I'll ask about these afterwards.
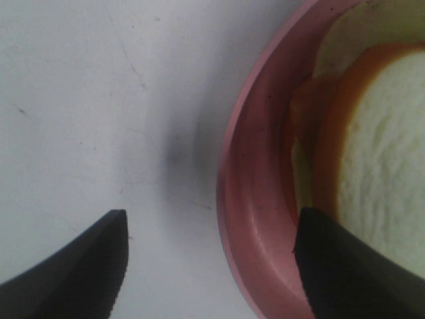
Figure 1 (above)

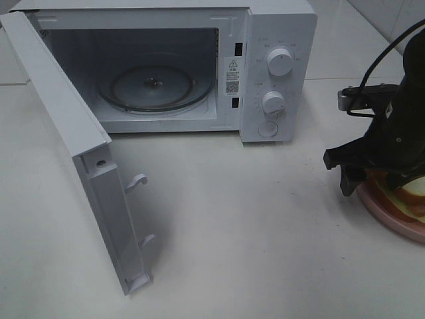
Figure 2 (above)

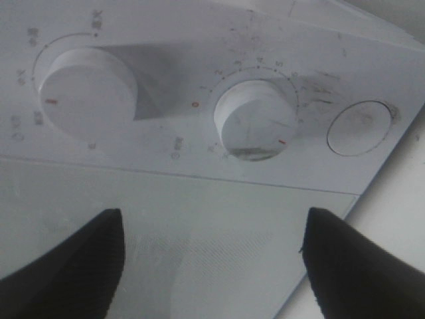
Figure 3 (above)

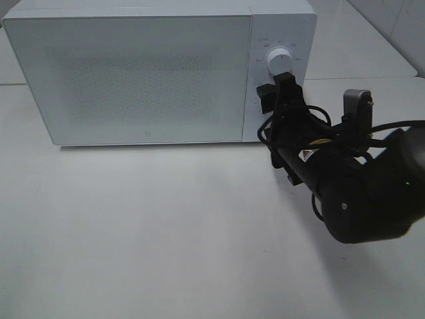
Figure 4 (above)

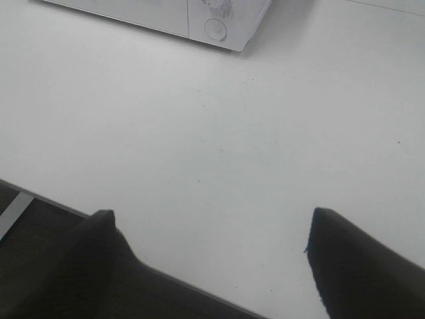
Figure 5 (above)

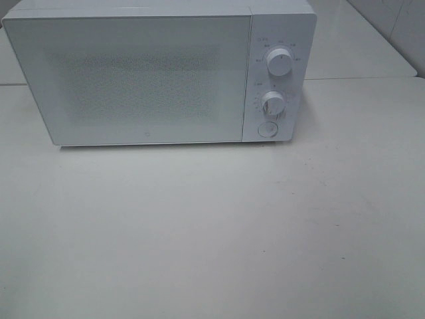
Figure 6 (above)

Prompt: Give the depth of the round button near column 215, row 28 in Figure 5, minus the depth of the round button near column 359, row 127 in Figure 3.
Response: 32.8 cm

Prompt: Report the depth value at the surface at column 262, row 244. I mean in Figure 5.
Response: 36.2 cm

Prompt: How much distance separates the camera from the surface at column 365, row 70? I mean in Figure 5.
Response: 53.2 cm

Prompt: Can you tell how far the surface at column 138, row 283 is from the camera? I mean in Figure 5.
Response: 33.7 cm

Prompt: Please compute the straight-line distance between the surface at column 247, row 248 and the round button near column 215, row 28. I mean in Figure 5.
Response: 32.8 cm

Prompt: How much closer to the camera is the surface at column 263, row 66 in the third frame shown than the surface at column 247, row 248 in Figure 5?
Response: 20.7 cm

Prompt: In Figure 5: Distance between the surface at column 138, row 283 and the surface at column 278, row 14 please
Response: 51.3 cm

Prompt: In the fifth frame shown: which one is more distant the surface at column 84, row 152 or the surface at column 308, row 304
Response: the surface at column 84, row 152

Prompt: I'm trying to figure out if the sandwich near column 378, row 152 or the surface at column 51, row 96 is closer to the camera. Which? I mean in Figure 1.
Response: the sandwich near column 378, row 152

